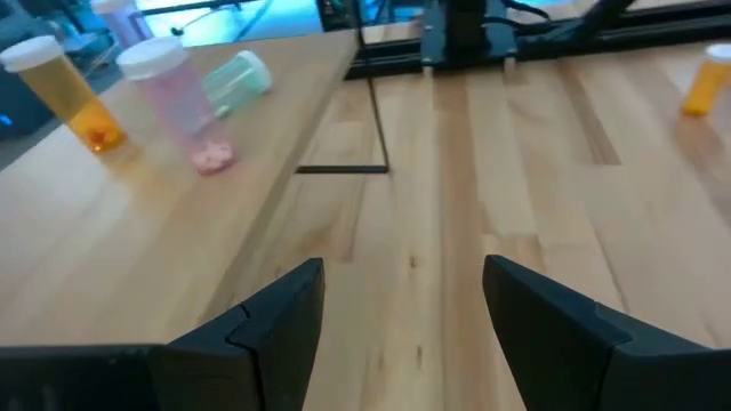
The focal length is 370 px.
the pink bottle near <153, 63> offset from the jaw tips along pointing direction (cm) = 6.8
in-plane offset from the gripper's centerline to the small orange bottle near <714, 73> (cm; use signs: + is left and up) = -31.0, 5.7
jaw tips to the small orange bottle near <714, 73> forward along the gripper's pointing direction (cm) = 26.9
offset from gripper axis to the pink bottle near <153, 63> (cm; use signs: + is left and up) = 10.0, 6.0
